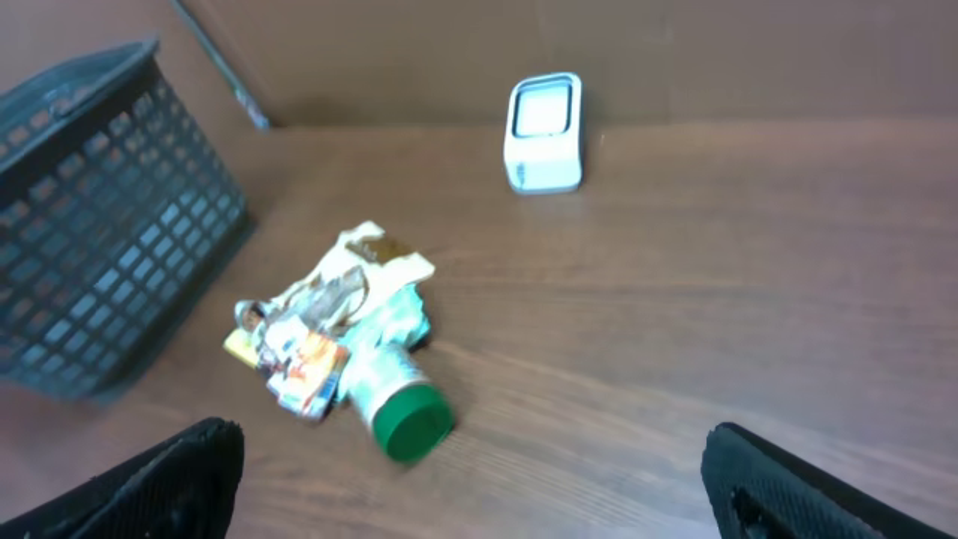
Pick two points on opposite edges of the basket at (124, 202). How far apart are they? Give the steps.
True size ~ 41.0 cm
Edge pixels: (122, 47), (122, 366)
Size in the image = 366 - 47 = 319 px
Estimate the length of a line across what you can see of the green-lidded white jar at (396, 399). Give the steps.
True size ~ 6.1 cm
Edge pixels: (367, 423), (425, 376)
Size in the image = sqrt((425 - 367)**2 + (423 - 376)**2) = 75 px
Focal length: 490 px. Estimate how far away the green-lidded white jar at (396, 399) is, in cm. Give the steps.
Depth = focal length * true size / size in the image = 490 * 6.1 / 75 = 39.9 cm
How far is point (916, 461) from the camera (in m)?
0.31
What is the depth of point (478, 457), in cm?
41.2
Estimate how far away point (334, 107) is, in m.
0.89
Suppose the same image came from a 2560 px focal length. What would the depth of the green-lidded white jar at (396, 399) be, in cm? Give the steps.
Depth = focal length * true size / size in the image = 2560 * 6.1 / 75 = 208.2 cm
